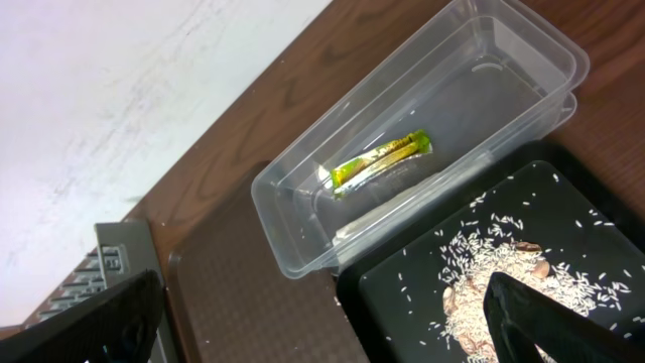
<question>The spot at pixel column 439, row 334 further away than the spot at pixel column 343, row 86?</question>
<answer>No.</answer>
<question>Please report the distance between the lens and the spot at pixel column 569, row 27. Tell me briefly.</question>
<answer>32.8 cm from the camera.</answer>
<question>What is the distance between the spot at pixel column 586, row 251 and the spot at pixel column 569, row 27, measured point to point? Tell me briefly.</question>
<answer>Best guess: 22.2 cm.</answer>
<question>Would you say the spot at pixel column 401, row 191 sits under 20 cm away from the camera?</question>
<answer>No.</answer>
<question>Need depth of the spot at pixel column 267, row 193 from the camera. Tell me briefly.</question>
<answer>39.8 cm.</answer>
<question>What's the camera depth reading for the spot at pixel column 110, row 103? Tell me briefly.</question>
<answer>Estimated at 49.5 cm.</answer>
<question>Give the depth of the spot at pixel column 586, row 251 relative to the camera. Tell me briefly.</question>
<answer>Close to 28.9 cm.</answer>
